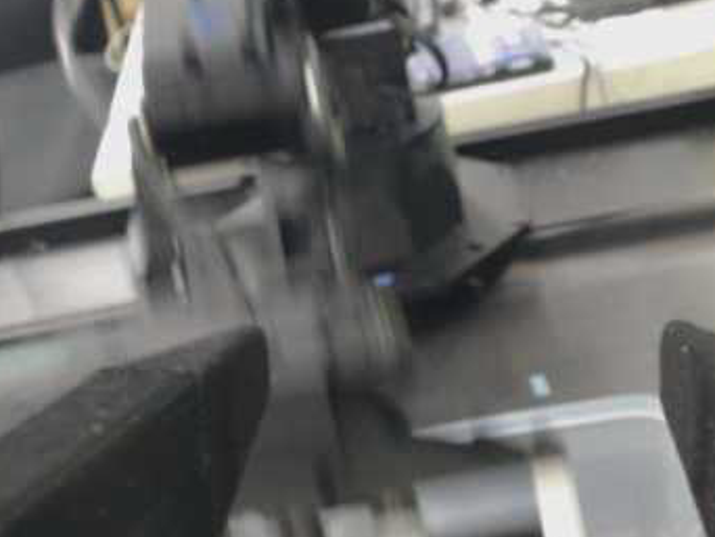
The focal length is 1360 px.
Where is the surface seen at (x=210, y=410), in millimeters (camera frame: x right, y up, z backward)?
(-14, -14, -135)

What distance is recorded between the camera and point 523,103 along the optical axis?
1.112m

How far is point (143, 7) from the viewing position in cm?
38.5

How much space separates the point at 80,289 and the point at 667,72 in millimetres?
543

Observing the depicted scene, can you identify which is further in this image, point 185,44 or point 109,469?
point 185,44

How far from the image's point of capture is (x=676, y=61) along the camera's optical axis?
3.678 feet

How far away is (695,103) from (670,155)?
0.175ft

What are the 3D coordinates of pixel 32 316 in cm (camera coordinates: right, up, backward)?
(-19.3, -2.9, -82.2)

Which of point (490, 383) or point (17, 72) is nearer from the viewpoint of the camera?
point (490, 383)

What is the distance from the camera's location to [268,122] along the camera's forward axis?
379 millimetres

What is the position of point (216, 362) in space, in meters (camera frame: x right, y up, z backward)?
(-0.014, -0.009, -0.136)

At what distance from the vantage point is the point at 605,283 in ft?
2.400

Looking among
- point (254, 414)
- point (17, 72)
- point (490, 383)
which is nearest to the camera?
point (254, 414)

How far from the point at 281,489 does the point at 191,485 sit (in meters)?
0.156

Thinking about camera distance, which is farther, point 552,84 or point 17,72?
point 17,72

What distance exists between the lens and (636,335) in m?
0.684

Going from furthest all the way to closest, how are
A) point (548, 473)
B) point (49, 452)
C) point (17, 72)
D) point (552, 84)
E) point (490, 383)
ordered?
point (17, 72) > point (552, 84) > point (490, 383) > point (548, 473) > point (49, 452)

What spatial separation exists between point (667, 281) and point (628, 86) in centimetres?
43.3

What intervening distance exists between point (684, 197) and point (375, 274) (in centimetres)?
19.4

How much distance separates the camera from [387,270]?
748mm

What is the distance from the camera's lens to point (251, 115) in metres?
0.377

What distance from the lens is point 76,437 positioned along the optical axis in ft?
0.356

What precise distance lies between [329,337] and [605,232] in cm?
49.2
